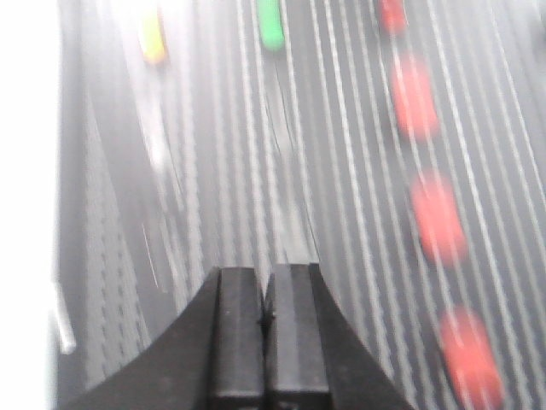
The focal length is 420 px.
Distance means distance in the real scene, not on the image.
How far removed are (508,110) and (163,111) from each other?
0.336m

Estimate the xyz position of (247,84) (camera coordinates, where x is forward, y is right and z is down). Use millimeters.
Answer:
(406, -15, -98)

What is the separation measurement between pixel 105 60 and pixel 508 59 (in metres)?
0.397

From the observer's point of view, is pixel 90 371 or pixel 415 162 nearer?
pixel 90 371

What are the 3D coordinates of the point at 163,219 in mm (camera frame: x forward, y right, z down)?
(359, -85, 29)

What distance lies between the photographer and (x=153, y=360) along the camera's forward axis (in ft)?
0.241

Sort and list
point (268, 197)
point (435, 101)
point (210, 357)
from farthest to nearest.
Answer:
1. point (435, 101)
2. point (268, 197)
3. point (210, 357)

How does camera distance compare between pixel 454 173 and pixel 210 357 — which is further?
pixel 454 173

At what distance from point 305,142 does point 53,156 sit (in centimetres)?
22.8

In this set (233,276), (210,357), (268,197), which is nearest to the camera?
(210,357)

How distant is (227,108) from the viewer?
0.400m

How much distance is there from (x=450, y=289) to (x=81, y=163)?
0.343m

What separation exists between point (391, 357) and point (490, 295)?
0.344 ft

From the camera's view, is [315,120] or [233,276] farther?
[315,120]

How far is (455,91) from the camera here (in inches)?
16.56

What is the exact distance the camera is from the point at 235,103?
0.401 m

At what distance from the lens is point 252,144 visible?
39.6 cm

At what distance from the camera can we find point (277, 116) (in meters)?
0.407

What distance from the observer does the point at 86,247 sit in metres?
0.343

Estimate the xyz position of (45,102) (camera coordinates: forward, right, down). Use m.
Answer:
(0.378, -0.194, -0.074)

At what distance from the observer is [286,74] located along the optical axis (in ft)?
1.355

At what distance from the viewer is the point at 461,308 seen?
0.371 meters

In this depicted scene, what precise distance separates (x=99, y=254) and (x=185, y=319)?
283mm
